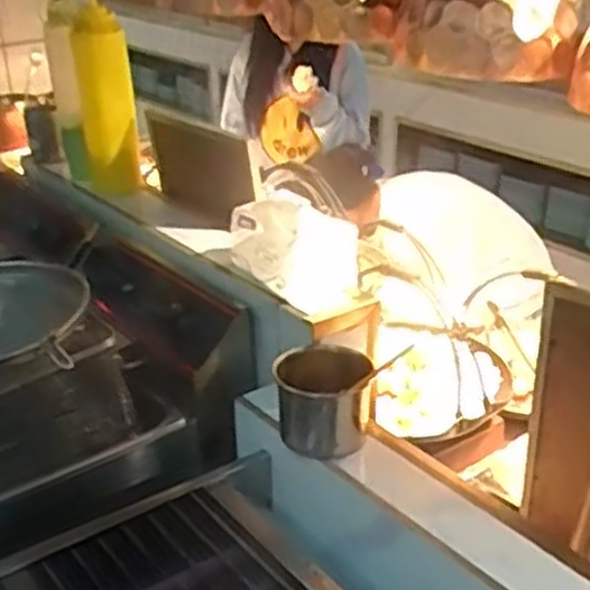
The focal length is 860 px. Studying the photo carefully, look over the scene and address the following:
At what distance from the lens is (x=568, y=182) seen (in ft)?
9.266

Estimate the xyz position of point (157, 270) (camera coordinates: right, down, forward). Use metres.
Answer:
(-0.148, -0.024, 0.943)

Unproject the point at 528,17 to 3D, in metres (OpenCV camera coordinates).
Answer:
(0.285, -0.335, 1.089)

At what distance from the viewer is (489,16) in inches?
42.48

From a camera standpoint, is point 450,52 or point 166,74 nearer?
point 450,52

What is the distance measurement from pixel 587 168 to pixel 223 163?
1888 mm

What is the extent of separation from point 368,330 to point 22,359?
13.82 inches

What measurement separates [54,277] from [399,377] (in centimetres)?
47.1

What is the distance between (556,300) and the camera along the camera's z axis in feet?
2.545

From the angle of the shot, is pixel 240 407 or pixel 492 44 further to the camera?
pixel 492 44

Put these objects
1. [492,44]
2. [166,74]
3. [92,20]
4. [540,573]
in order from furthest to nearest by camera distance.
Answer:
[166,74] > [492,44] > [92,20] > [540,573]

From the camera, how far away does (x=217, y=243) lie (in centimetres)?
96.3

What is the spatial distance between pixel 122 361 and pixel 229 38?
6.118 feet

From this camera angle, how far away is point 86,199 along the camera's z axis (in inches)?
40.90

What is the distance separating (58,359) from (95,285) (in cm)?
23.6

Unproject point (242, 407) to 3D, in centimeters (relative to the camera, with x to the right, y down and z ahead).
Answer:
(-5.2, 11.2, 84.8)

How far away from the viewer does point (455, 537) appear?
0.699m

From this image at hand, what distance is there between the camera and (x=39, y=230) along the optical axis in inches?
41.72

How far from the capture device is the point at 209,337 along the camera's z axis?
898 mm

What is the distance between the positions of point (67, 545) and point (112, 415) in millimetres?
201

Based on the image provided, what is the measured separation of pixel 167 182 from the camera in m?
1.192

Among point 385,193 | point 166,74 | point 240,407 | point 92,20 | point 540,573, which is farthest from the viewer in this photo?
point 166,74

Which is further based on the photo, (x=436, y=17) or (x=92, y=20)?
(x=436, y=17)
